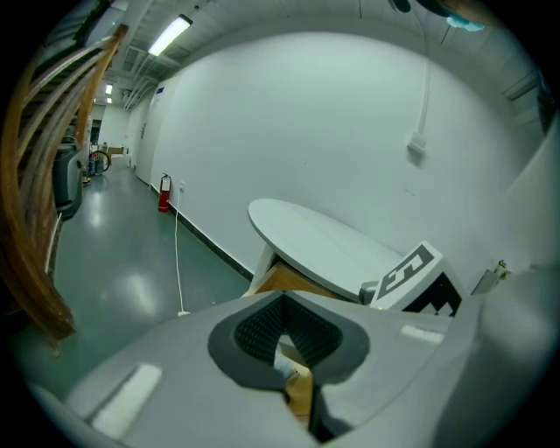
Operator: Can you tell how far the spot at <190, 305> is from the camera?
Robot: 66.1cm
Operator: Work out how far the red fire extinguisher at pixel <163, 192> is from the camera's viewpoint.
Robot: 124.2cm
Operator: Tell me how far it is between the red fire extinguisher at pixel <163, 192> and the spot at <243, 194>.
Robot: 119.6cm
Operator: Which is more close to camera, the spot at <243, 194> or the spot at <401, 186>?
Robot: The spot at <401, 186>
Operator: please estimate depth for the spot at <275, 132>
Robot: 73.2cm
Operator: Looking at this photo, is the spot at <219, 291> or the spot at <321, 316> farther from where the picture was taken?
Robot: The spot at <219, 291>
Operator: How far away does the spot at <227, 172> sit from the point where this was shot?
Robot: 93.8cm
